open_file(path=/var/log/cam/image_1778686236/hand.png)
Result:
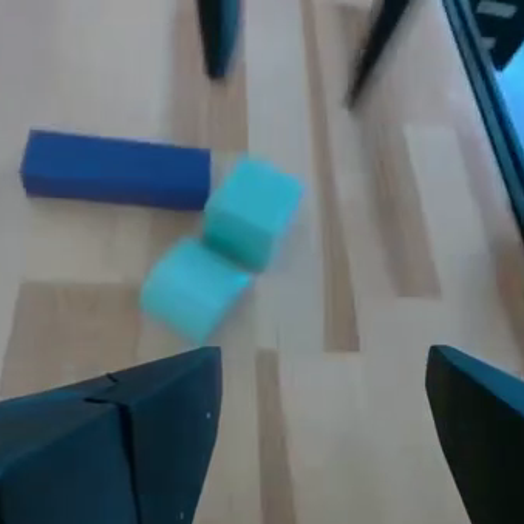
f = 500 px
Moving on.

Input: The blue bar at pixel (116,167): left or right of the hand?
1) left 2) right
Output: 1
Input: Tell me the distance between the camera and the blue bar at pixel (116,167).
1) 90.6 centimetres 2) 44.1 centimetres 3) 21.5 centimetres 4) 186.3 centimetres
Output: 3
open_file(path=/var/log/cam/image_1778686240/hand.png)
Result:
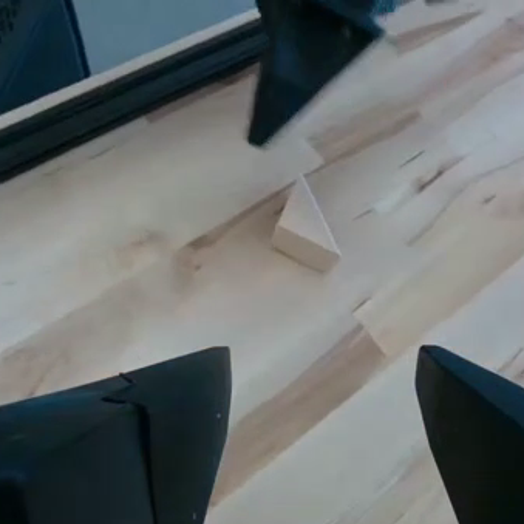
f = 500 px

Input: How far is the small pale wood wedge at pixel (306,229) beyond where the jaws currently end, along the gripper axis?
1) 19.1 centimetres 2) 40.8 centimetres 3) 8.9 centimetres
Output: 1
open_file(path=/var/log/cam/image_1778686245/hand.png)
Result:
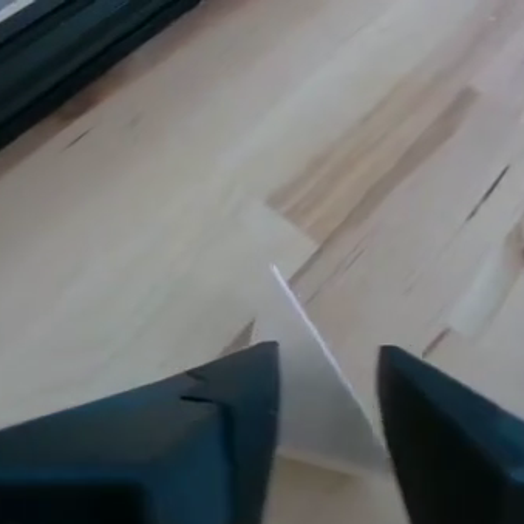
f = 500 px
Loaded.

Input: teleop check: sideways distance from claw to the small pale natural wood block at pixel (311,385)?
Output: left: 0.1 centimetres
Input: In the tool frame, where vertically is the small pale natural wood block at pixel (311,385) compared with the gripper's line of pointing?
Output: down: 1.7 centimetres
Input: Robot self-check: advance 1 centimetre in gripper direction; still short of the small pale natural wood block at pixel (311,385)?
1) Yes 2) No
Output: 1
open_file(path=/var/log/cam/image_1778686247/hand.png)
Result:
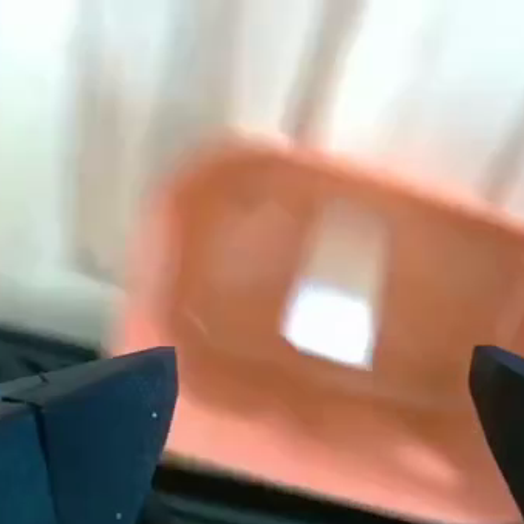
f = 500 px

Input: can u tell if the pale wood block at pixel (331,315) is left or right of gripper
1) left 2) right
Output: 2
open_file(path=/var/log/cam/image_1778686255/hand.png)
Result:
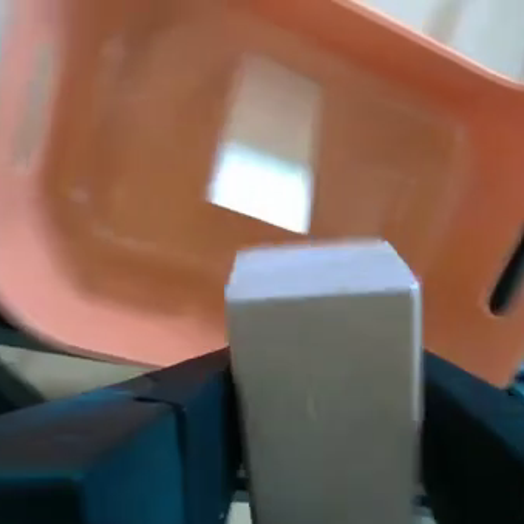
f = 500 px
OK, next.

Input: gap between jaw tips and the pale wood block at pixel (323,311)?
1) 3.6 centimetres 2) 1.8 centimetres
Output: 1
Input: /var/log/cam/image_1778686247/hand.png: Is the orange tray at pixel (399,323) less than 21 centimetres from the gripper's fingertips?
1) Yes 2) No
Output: 1
